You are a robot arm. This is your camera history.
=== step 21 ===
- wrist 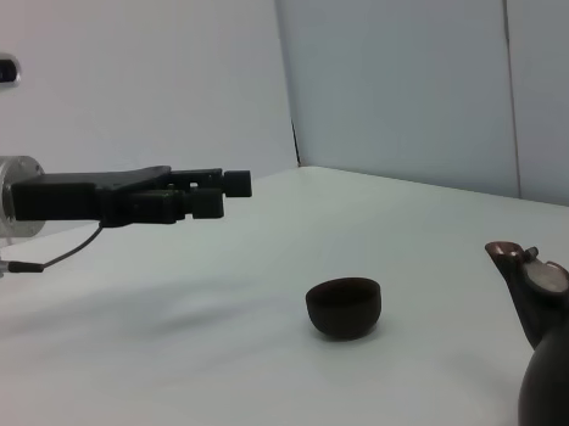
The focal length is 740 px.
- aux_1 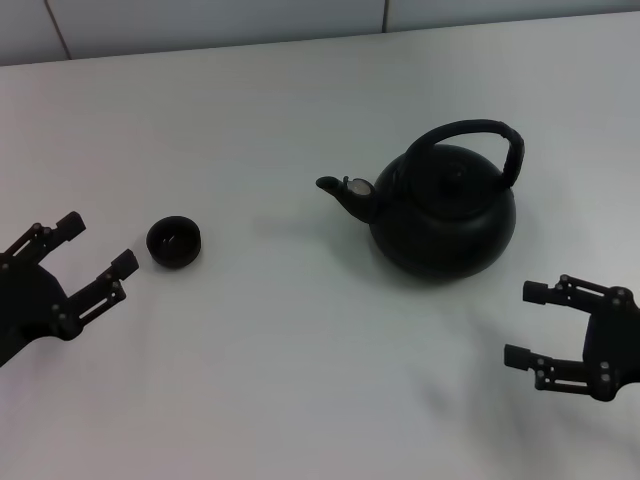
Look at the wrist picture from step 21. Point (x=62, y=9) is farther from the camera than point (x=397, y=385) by forty-three centimetres.
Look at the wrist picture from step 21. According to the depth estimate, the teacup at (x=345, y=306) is forty-eight centimetres from the camera.
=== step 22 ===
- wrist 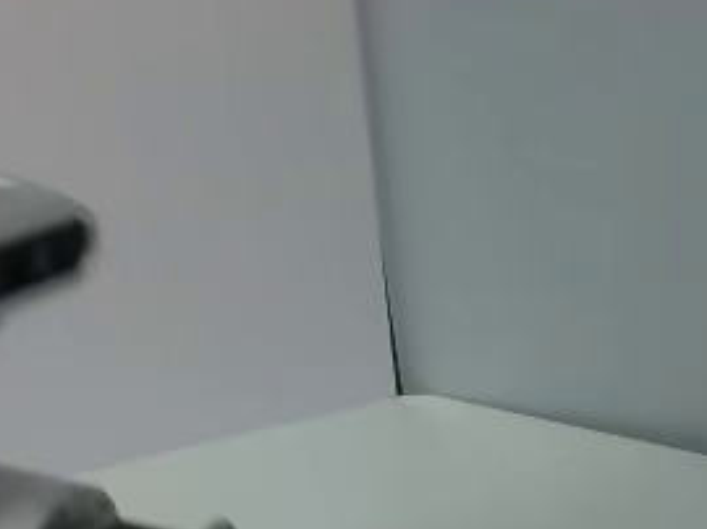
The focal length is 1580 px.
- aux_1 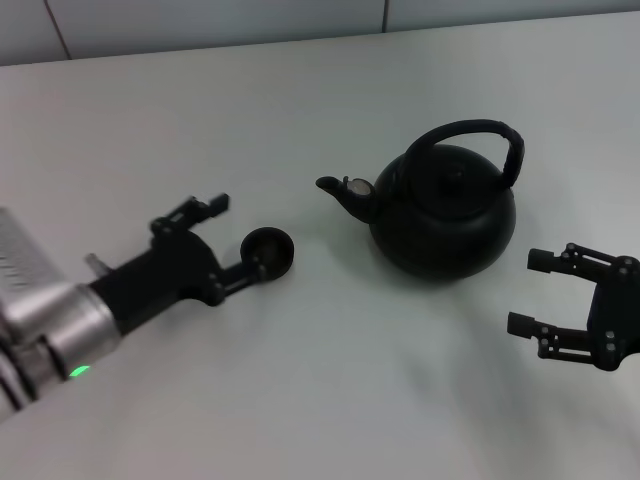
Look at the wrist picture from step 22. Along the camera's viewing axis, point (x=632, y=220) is eighty-five centimetres out.
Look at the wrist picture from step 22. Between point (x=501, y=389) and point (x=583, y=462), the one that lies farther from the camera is point (x=501, y=389).
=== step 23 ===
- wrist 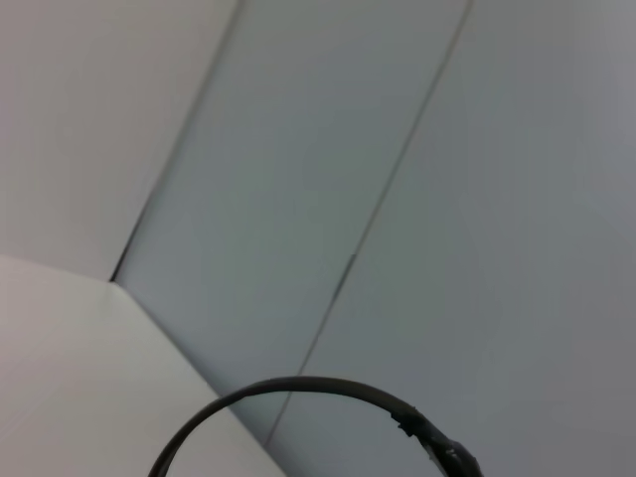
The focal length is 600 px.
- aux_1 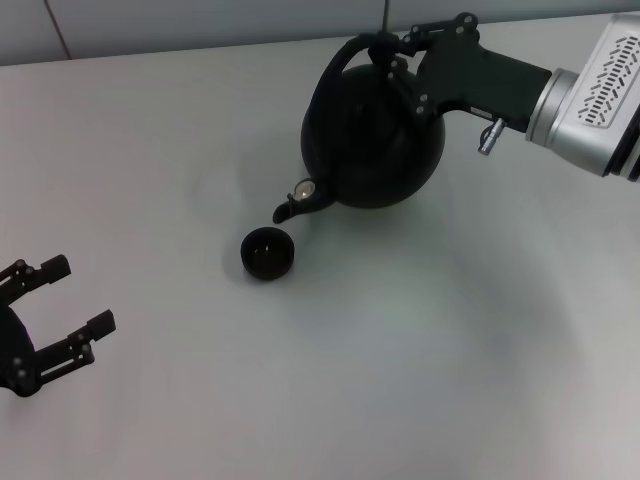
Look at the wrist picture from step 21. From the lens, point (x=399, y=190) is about eighty-six centimetres away.
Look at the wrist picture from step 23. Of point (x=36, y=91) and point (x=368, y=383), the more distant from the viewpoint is point (x=36, y=91).
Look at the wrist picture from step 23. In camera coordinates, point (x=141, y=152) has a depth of eighty-one centimetres.
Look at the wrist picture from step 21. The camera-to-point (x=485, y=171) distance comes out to seventy-eight centimetres.
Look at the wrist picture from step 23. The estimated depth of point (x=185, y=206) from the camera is seventy-nine centimetres.
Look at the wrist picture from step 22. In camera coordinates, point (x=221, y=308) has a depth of ninety-nine centimetres.
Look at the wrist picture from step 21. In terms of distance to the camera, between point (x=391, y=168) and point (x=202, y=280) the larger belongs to point (x=391, y=168).
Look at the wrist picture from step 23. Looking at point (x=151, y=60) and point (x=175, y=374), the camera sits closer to point (x=175, y=374).
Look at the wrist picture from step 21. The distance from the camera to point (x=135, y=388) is forty-seven centimetres.
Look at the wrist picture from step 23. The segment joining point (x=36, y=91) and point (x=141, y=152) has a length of fifteen centimetres.
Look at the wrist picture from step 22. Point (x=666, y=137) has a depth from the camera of eighty-two centimetres.
